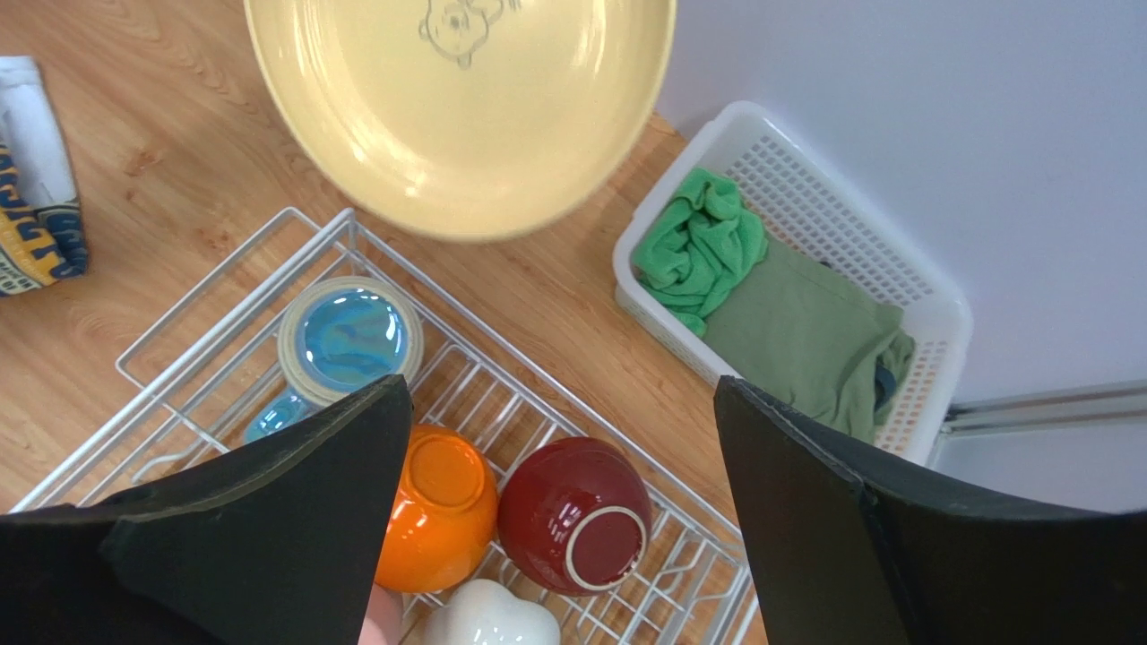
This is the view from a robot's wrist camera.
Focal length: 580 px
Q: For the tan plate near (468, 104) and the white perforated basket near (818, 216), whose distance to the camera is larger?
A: white perforated basket
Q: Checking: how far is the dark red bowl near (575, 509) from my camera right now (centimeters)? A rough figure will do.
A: 38
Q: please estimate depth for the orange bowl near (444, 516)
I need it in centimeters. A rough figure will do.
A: 36
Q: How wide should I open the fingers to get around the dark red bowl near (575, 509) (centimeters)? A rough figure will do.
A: 11
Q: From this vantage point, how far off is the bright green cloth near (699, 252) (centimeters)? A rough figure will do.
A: 55
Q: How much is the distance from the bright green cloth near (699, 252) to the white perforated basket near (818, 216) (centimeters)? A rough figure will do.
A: 17
